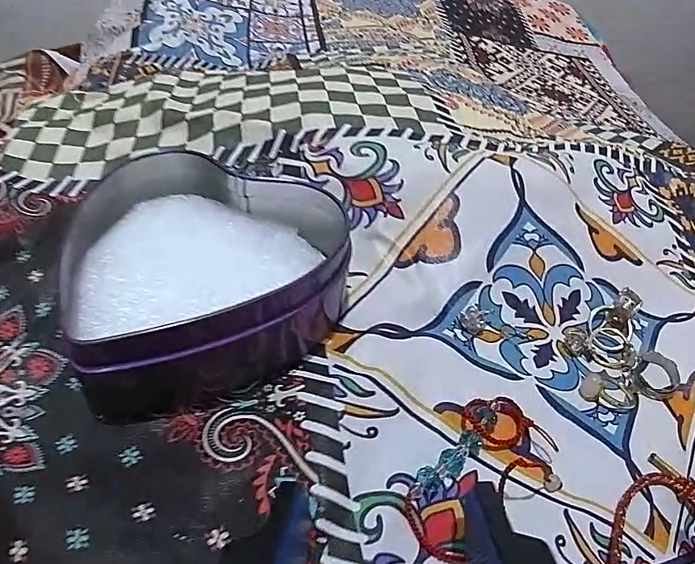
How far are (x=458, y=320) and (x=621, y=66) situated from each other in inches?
70.96

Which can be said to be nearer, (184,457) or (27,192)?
(184,457)

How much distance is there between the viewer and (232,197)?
0.19 m

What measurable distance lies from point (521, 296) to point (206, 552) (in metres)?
0.15

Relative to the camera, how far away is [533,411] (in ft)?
0.50

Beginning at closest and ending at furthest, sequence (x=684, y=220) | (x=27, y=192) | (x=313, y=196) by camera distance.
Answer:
(x=313, y=196) → (x=27, y=192) → (x=684, y=220)

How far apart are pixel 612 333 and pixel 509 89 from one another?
1.413 ft

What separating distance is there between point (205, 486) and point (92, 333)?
5.5 centimetres

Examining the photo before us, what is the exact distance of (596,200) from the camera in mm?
227

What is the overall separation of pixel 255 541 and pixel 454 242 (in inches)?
5.76

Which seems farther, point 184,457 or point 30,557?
point 184,457

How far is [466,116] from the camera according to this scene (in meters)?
0.26

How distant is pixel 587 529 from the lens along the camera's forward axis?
0.392 feet

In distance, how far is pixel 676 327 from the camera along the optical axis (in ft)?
0.62

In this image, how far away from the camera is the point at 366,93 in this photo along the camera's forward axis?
25.8 cm

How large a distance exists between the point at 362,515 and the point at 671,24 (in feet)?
6.42

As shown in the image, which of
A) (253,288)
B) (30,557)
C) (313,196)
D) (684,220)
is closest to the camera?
(30,557)

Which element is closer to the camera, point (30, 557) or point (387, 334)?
point (30, 557)

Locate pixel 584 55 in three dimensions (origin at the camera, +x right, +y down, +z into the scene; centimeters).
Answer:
(34.4, -36.4, 64.3)

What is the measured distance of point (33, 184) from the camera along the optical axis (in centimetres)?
20.6

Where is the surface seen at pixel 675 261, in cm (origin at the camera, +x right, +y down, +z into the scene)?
(16.8, -1.8, 21.7)

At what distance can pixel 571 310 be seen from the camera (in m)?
0.20

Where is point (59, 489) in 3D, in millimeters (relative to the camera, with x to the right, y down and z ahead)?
(-82, 53, 113)
